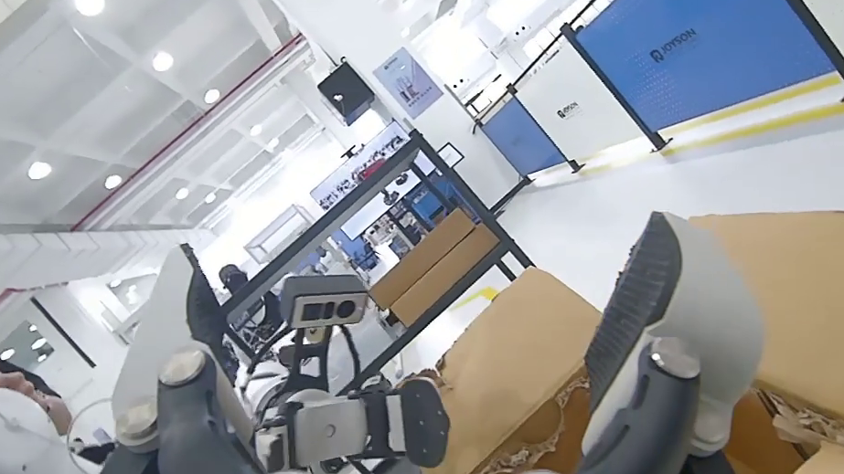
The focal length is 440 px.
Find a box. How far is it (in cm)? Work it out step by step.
Position in the image: (438, 243)
Edge pixels: (375, 302), (468, 214)
Size in the image = √((468 − 375)² + (302 − 214)²) = 128 px
Physical size ≈ 29.2 cm
Depth = focal length × physical size / size in the image = 440 × 29.2 / 128 = 100.4 cm
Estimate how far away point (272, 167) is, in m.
5.970
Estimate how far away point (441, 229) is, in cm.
104.0
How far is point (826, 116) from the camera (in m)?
1.828
